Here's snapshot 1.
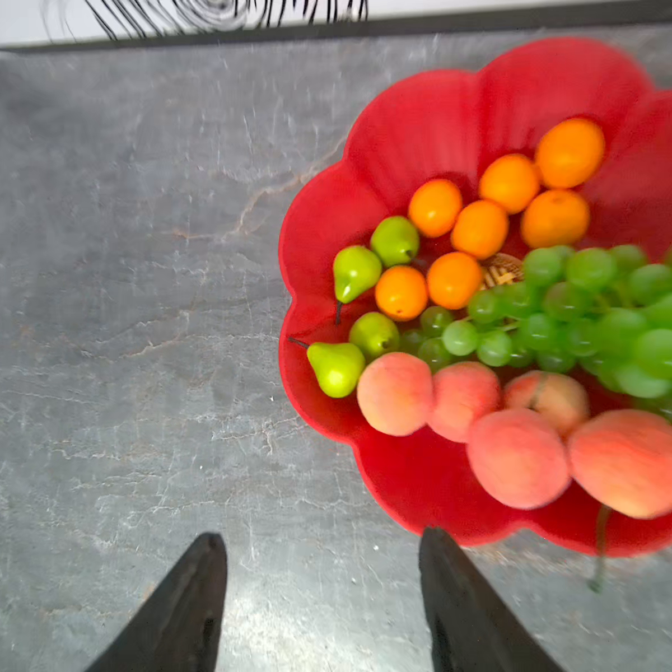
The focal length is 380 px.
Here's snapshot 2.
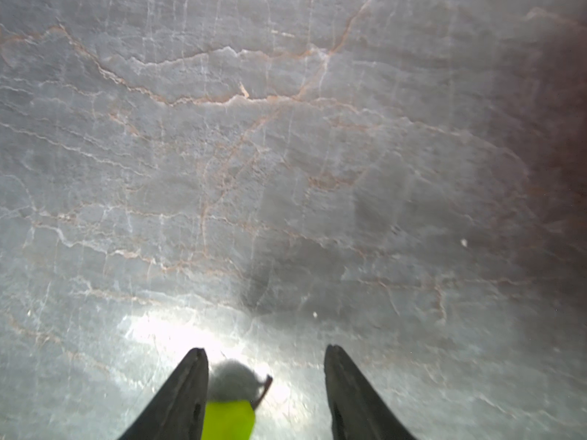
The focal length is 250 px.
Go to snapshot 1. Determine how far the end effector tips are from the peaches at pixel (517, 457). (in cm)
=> approx 11.2 cm
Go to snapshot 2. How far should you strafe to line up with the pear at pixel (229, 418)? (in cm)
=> 1.6 cm left, more or less.
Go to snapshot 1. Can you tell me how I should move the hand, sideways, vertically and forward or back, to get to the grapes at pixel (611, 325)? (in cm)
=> It needs 12.7 cm right, 1.7 cm up and 8.4 cm forward.
